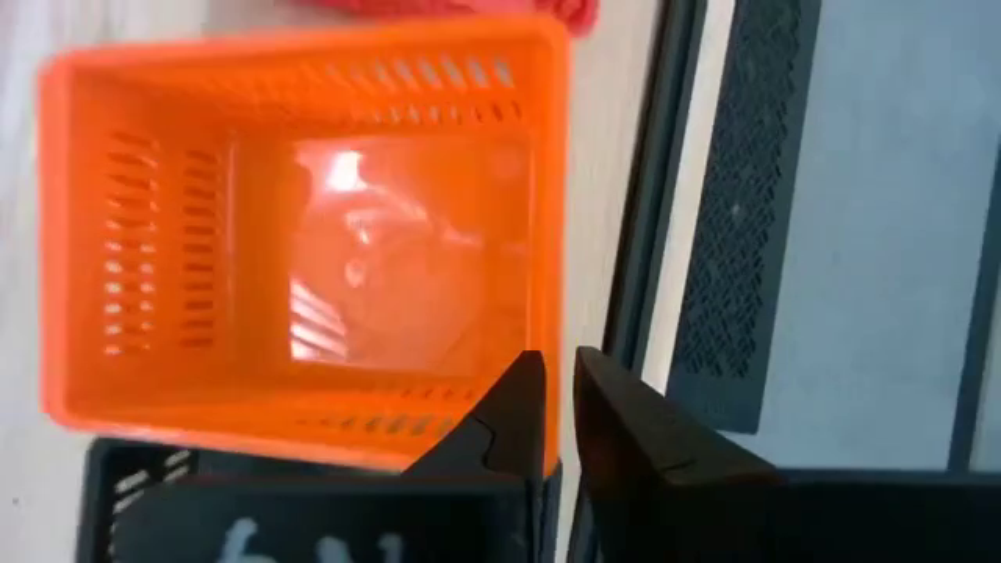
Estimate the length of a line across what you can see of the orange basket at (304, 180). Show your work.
Real span ~ 12.3 cm
Edge pixels: (304, 35), (304, 459)
Span in pixels = 459 - 35 = 424 px
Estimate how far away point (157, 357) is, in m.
0.18
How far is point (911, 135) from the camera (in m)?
1.32
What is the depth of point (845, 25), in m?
1.28
